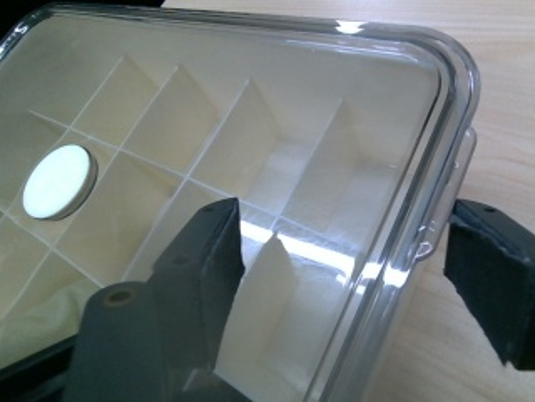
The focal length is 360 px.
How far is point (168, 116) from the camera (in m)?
0.222
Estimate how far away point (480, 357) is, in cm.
15.0
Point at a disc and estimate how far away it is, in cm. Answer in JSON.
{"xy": [59, 180], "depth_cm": 15.2}
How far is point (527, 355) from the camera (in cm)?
7.2
